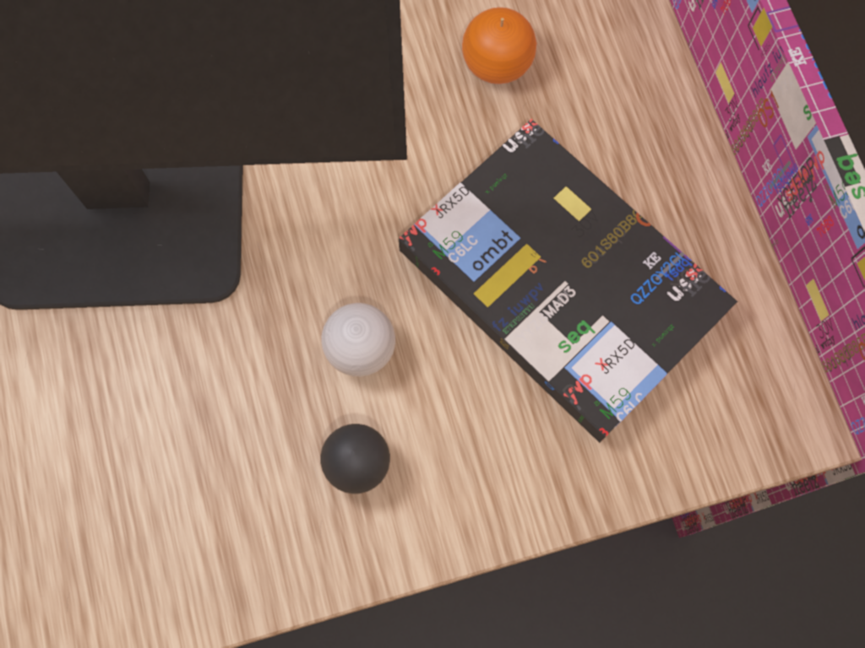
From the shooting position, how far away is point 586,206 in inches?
33.91

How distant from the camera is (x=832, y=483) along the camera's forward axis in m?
0.895

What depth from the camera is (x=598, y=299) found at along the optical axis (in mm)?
836

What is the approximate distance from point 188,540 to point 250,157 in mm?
315

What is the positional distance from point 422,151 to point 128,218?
0.272 metres

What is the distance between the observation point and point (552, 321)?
2.722 feet

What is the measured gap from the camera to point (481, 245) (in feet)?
2.789

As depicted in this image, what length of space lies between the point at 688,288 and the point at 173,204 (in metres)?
0.459

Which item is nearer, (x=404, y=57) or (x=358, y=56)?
(x=358, y=56)

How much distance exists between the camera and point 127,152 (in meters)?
0.759

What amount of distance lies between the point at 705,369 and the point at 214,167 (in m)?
0.472

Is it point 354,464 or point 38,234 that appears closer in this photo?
point 354,464

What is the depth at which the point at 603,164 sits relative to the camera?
2.970 ft

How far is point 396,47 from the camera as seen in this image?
637 mm

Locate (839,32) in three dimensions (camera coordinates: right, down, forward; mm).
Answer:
(703, -505, 1698)

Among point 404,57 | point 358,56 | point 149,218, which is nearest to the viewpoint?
point 358,56

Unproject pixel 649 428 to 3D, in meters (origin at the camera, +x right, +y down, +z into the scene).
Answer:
(0.184, 0.088, 0.832)
